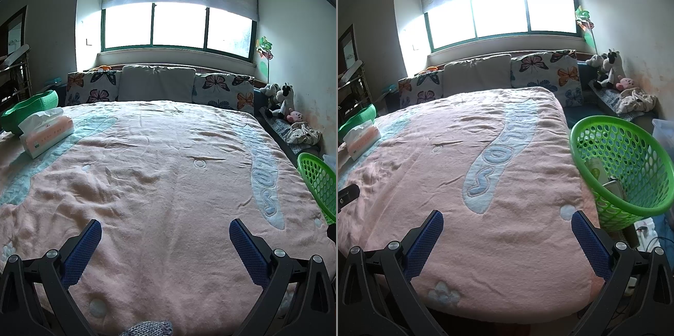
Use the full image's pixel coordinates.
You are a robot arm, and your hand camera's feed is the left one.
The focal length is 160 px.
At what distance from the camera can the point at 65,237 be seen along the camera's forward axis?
0.556ft

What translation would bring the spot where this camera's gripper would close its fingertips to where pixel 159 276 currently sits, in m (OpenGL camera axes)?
(-0.005, -0.081, -0.020)

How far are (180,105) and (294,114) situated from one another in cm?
105.4

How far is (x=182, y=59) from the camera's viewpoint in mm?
1621

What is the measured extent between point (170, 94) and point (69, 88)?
35.02 inches

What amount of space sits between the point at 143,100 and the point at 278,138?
1.121m

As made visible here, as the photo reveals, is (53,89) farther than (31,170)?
Yes

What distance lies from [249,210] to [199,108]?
0.467 m

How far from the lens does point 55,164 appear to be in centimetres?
29.4

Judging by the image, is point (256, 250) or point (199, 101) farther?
point (199, 101)

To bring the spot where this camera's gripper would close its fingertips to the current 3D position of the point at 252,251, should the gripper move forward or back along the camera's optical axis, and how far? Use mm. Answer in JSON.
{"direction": "back", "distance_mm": 57}

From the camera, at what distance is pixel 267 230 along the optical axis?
7.80 inches

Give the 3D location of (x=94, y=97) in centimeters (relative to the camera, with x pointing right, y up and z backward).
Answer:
(-58.5, 57.8, -109.8)

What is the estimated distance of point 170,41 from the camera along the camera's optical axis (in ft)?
5.234

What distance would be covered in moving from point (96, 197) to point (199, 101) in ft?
3.759

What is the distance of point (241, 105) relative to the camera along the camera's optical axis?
3.766 feet

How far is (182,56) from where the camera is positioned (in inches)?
62.90

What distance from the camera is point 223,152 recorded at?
13.80 inches

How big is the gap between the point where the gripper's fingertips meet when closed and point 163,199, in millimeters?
110

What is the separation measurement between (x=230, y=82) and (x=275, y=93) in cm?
49.8

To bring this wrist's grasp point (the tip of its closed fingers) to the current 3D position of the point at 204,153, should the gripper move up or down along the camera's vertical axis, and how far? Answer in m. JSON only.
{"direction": "up", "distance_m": 0.072}

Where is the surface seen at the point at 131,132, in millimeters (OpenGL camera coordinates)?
(-96, 95, -404)

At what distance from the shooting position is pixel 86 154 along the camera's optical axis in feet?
1.070

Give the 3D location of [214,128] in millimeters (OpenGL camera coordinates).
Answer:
(137, 119, -450)

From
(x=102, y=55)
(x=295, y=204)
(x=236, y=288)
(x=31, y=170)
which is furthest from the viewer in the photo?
(x=102, y=55)

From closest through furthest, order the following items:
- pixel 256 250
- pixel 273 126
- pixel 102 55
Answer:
pixel 256 250, pixel 273 126, pixel 102 55

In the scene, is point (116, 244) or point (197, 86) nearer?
point (116, 244)
